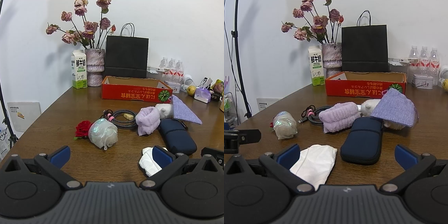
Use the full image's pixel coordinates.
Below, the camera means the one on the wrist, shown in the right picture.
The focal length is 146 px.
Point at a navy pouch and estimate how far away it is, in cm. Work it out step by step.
Pixel: (363, 142)
Edge pixels: (345, 139), (381, 142)
Size in the image = sqrt((381 - 345)**2 + (142 - 139)**2) = 36 px
Physical size ~ 6.9 cm
Distance from the camera = focal length * physical size / size in the image = 146 * 6.9 / 36 = 28.0 cm
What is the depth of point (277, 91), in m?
1.143
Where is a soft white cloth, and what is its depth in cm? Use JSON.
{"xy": [316, 162], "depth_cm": 23.6}
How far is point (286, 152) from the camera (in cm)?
10.0
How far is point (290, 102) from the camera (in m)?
0.569
